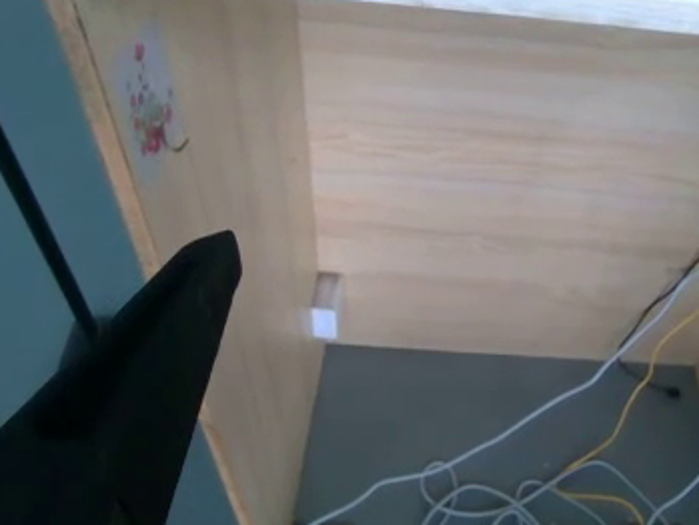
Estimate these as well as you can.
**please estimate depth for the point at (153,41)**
18.2 inches.

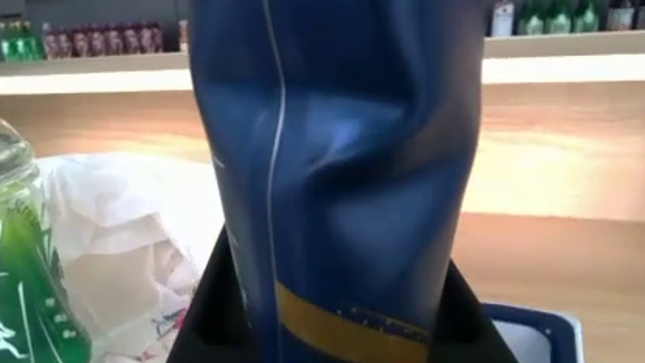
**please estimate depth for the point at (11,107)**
26.9 inches.

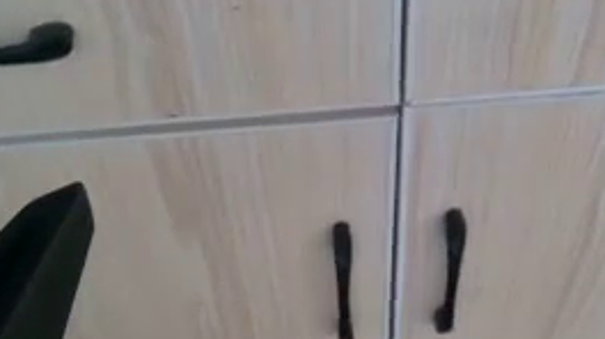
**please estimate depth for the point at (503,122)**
17.5 inches.

